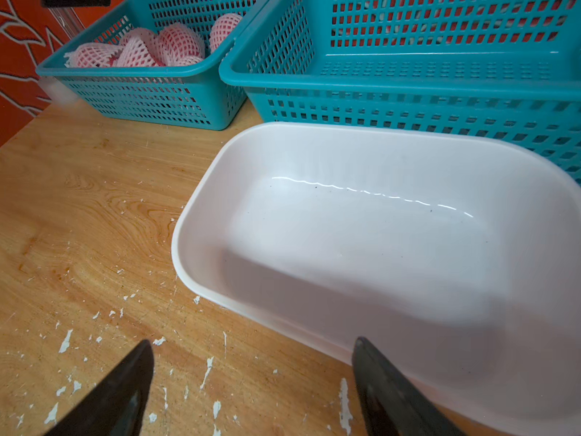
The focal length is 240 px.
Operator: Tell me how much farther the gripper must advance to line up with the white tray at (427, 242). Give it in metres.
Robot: Looks like 0.111 metres.
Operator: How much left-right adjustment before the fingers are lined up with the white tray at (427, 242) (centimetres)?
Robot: From here, 14.4 centimetres to the right.
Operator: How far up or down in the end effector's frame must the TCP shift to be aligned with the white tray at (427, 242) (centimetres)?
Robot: Shift 2.5 centimetres down.
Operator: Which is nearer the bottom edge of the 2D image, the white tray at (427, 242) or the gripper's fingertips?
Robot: The gripper's fingertips are nearer the bottom of the 2D image than the white tray at (427, 242).
